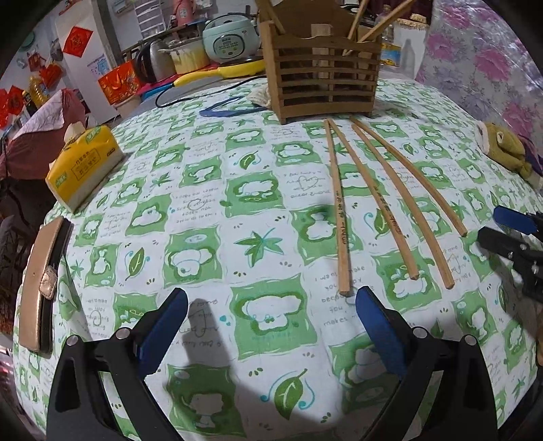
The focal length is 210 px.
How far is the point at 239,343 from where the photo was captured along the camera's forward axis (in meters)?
0.10

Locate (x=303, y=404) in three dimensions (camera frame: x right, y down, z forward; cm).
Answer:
(1.6, 8.8, 7.8)

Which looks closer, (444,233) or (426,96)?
(444,233)

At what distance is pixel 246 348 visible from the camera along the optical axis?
0.10 m

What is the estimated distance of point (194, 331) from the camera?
106 millimetres

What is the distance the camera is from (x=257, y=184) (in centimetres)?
17.3

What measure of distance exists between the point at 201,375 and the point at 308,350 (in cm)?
6.1

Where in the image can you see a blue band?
(231,108)

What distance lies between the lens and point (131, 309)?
0.375 ft

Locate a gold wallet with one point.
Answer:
[41,282]

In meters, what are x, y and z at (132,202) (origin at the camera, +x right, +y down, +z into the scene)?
(-0.144, -0.030, 0.179)

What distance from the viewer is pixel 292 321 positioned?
107mm

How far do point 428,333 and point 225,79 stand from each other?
674mm

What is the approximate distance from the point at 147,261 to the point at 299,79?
245 millimetres

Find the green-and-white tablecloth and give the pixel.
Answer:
(203, 237)

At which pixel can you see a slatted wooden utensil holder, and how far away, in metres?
[325,78], 0.200 metres

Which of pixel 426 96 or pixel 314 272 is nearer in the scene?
pixel 314 272

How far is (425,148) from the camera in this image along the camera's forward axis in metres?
0.19

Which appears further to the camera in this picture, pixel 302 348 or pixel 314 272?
pixel 314 272

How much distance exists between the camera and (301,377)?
0.290 feet

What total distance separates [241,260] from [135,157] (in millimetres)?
236

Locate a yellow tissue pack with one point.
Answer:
(85, 163)
